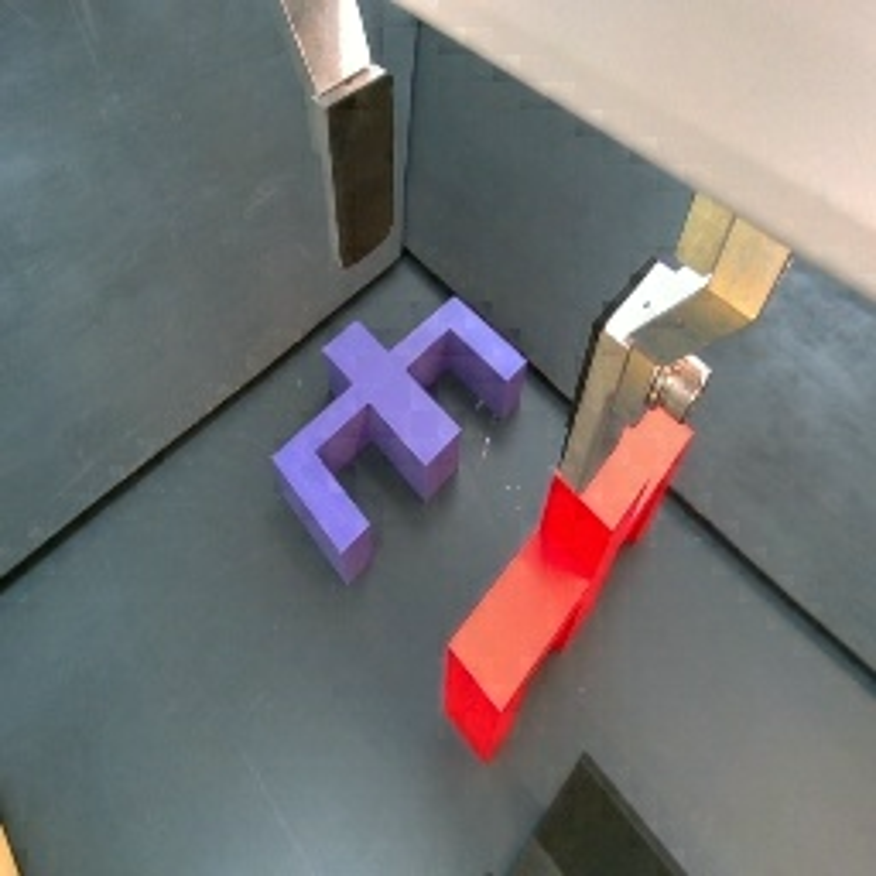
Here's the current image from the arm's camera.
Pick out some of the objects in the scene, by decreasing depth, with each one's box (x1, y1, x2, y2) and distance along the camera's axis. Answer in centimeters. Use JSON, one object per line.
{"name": "purple plastic block", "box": [274, 298, 527, 582], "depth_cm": 33.8}
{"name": "red plastic block", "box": [445, 411, 691, 760], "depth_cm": 24.0}

